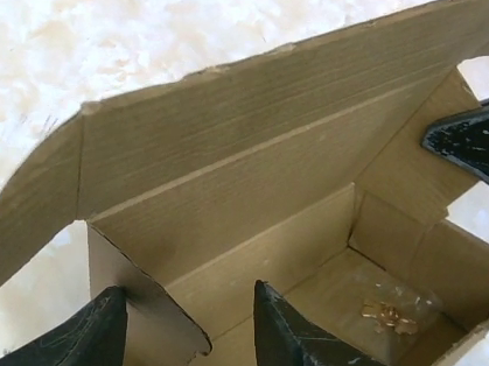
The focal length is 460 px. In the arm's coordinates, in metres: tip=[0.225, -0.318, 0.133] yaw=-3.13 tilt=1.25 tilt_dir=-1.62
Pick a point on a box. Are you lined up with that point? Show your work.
Box: at (277, 167)
Spot straight below the gripper: (155, 347)
Error right in the picture ≈ 0.035 m
Error up in the picture ≈ 0.052 m
Picture right, in the arm's axes = (cos(yaw), sin(yaw)) = (cos(-3.13), sin(-3.13)) = (-1.000, -0.012)
Picture up, in the arm's axes = (-sin(yaw), cos(yaw)) = (0.012, -1.000)
Move = error right · picture right + error up · picture up = 0.035 · (-1.000, -0.012) + 0.052 · (0.012, -1.000) = (-0.034, -0.052) m
New position = tip + move = (0.225, -0.318) + (-0.034, -0.052) = (0.191, -0.370) m
Distance to move = √((-0.034)² + (-0.052)²) = 0.062 m
Lined up (within 0.02 m)? 0.062 ≥ 0.02, so no
